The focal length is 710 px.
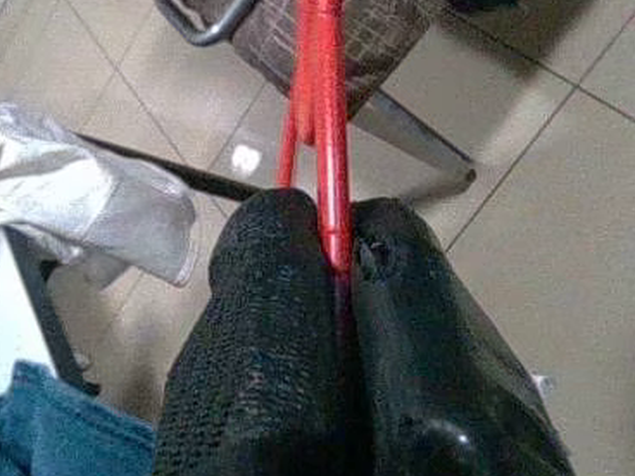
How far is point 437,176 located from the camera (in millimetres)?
1108

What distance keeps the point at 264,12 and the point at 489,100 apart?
430mm

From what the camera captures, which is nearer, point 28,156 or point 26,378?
point 26,378

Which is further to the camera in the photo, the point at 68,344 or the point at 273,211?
the point at 68,344

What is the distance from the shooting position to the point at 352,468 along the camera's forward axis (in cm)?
6.7

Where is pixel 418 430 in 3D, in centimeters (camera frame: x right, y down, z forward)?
(0.8, 1.5, 5.9)

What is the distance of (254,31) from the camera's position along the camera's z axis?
2.589ft

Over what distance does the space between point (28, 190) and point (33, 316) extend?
11.1 centimetres

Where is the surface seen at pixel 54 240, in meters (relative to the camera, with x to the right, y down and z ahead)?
(-0.188, 0.003, 0.496)

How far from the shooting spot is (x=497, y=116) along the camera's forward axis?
3.460 ft

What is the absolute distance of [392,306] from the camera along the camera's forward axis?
0.070 meters

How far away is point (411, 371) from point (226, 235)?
2.9cm

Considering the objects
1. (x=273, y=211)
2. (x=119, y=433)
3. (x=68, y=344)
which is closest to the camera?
(x=273, y=211)

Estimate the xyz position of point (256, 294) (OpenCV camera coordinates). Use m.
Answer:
(-0.006, 0.005, 0.069)

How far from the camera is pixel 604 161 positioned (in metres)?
0.936

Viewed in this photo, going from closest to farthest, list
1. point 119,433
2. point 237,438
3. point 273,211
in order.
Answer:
point 237,438
point 273,211
point 119,433

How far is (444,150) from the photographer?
1.009 meters

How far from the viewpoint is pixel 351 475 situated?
0.218 feet

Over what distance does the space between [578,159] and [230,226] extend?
95.0cm

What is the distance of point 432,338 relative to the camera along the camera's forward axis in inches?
2.55

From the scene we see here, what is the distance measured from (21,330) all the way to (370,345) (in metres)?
0.395
